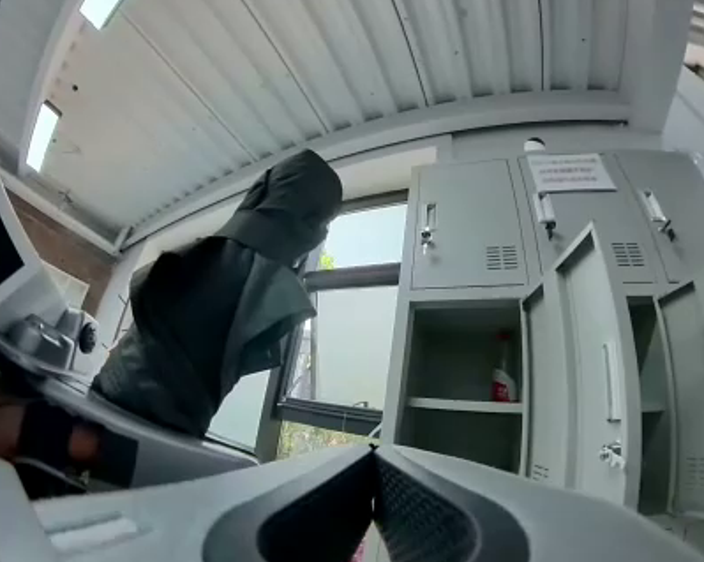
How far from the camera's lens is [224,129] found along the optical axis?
201.2cm

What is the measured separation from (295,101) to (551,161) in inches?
69.27

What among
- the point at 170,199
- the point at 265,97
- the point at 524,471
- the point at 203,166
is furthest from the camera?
the point at 170,199

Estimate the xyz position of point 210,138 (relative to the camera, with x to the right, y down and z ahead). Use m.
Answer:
(-1.219, -1.242, 2.099)

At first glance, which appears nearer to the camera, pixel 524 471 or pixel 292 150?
pixel 524 471

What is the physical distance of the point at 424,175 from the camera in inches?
31.39

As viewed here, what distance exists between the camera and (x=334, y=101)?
1.72 meters

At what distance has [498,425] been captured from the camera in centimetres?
70.3

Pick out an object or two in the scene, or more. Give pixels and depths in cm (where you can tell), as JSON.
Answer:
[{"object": "open locker", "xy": [463, 381], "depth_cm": 80.9}, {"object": "bottle", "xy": [501, 381], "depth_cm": 63.7}, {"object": "umbrella", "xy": [233, 310]}, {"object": "lockers", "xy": [666, 346]}]

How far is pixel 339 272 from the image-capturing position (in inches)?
69.54

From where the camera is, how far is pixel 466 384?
799 millimetres

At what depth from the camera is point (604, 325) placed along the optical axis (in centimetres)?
23.2

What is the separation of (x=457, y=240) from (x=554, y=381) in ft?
1.33

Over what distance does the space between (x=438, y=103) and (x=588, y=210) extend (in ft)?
4.84

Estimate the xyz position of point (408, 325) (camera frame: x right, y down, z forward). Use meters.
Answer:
(0.128, 0.099, 0.589)

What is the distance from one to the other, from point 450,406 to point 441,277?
29.4 cm

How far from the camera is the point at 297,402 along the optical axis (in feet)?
4.60

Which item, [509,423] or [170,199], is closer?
[509,423]
